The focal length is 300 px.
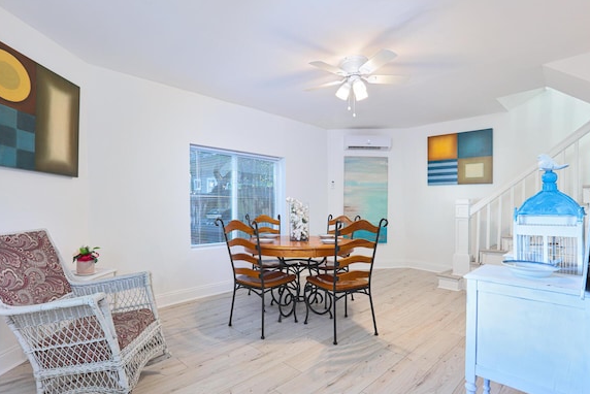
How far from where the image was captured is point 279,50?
2497mm

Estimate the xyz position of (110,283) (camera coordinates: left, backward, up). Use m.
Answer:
(1.22, -1.93, -0.57)

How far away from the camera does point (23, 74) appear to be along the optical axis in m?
2.04

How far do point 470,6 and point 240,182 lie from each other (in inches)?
118

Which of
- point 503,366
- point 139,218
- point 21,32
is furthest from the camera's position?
point 139,218

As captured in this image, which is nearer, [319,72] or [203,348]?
[203,348]

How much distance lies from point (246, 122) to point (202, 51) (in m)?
1.49

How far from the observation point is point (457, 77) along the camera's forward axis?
314cm

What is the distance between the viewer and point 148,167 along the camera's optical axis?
311 centimetres

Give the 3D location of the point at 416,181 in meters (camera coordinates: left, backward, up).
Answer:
(-2.05, -5.15, 0.27)

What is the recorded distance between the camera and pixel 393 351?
7.41ft

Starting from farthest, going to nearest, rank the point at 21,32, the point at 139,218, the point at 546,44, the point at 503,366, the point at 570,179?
the point at 570,179, the point at 139,218, the point at 546,44, the point at 21,32, the point at 503,366

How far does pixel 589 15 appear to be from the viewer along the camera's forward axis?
2.10 meters

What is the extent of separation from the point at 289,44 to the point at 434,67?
1.44m

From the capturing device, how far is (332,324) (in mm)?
2770

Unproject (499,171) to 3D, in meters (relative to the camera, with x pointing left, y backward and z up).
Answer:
(-2.91, -4.36, 0.36)

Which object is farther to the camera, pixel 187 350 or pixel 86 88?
pixel 86 88

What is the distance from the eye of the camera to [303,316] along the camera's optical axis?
297 centimetres

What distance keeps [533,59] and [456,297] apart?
2558mm

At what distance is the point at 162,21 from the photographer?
2.11 m

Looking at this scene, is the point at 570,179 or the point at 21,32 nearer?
the point at 21,32

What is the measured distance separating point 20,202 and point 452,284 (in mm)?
4497

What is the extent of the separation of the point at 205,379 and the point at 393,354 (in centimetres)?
134
